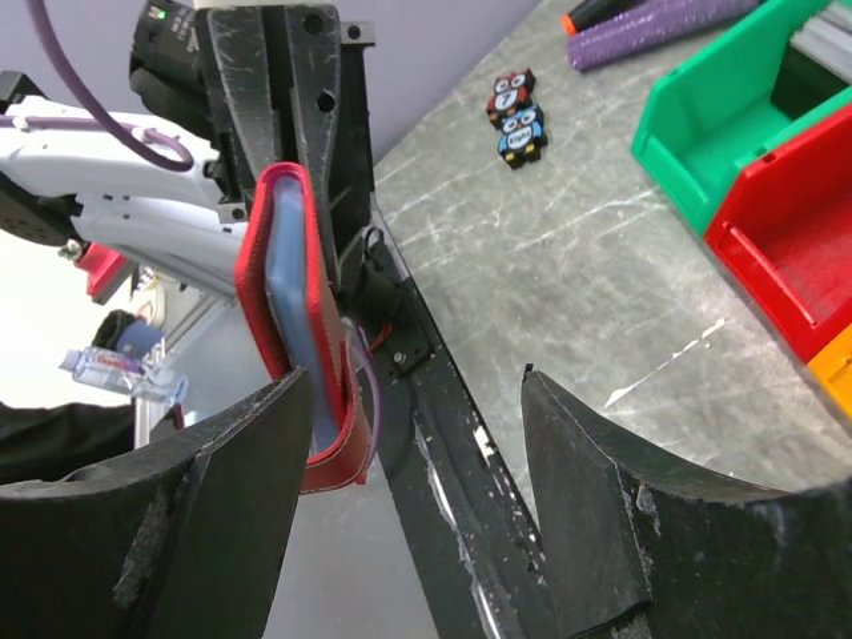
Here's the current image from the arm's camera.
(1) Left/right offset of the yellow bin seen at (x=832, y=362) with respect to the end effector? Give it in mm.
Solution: 243 to the right
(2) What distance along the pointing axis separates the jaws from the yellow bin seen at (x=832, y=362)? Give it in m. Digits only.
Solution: 0.099
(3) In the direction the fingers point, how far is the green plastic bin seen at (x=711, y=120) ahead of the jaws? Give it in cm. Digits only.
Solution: 34.7
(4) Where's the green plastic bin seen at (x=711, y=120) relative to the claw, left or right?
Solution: right
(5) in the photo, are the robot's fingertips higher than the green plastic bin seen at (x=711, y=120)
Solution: no
